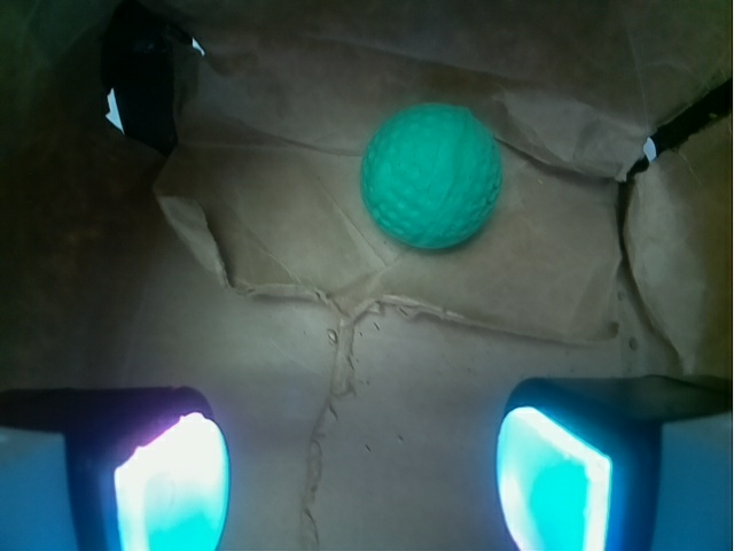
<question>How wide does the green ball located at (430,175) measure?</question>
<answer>38 mm.</answer>
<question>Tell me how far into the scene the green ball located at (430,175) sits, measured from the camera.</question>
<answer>95 mm.</answer>
